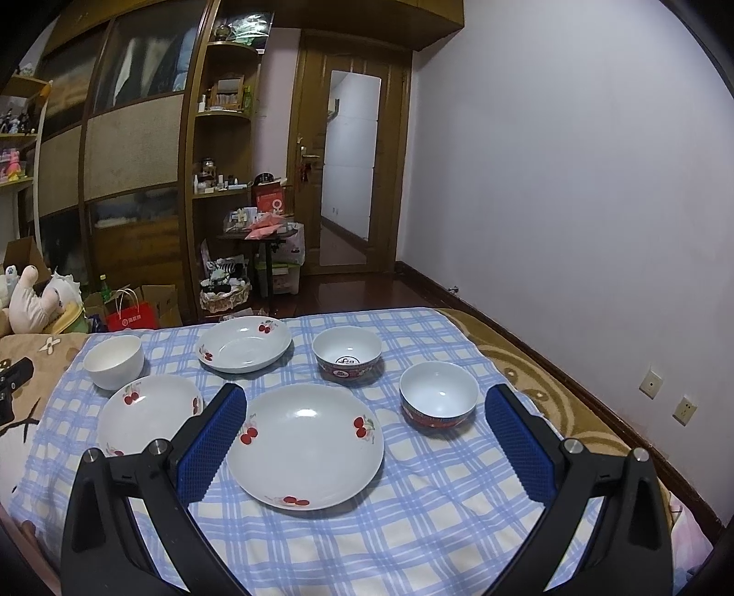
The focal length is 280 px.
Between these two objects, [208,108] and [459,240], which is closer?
[208,108]

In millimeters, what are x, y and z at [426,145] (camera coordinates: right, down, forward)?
(453, -1201, 1862)

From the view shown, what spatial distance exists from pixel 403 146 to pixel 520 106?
1133 mm

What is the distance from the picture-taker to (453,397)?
1.258 ft

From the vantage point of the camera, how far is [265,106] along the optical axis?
154.2 cm

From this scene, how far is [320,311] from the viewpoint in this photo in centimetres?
166.2

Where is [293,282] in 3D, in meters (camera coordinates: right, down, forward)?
(-0.469, -0.139, 1.780)

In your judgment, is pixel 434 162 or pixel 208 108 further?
pixel 434 162

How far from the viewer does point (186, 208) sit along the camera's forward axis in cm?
115.9

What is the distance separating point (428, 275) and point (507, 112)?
129.5 cm

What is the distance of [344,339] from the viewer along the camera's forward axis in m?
0.497

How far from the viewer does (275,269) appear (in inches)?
65.85

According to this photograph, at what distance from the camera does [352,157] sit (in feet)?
6.465

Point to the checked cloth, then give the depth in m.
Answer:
(413, 527), 0.219 m

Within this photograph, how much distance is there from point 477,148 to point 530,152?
15.72 inches

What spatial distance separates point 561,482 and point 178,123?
164.3 cm

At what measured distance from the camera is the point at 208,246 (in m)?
1.490
